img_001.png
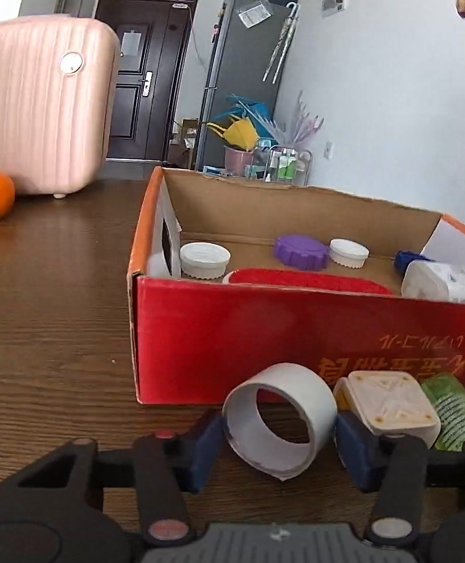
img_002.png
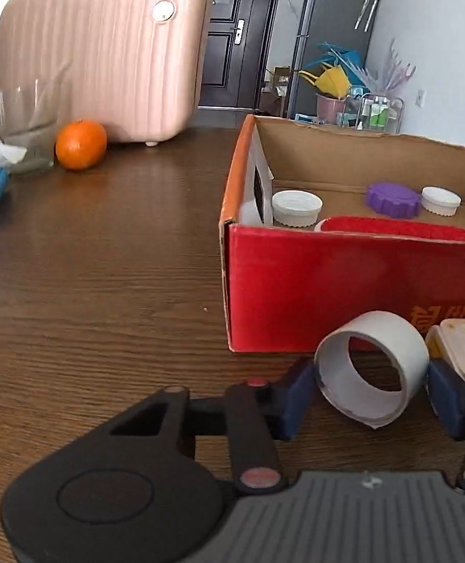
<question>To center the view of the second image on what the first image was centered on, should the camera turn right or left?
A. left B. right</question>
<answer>B</answer>
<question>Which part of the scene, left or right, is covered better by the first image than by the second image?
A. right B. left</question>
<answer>A</answer>
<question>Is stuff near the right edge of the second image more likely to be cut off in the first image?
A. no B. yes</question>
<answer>A</answer>
